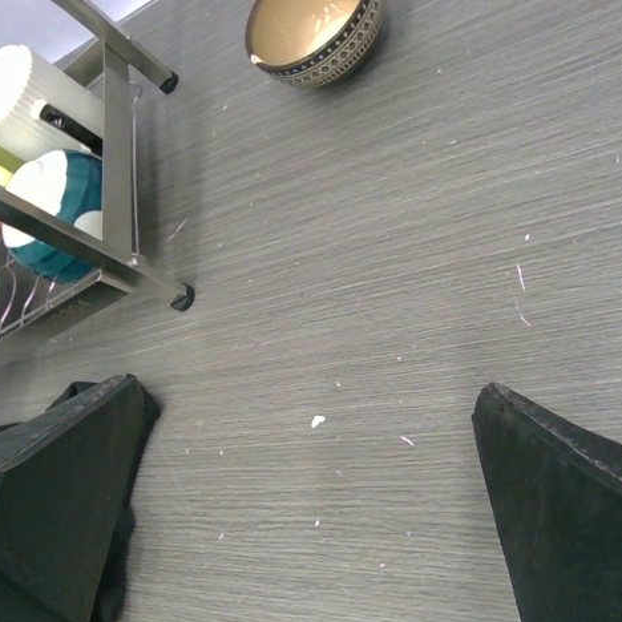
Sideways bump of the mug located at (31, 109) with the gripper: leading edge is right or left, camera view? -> left
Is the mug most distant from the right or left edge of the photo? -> right
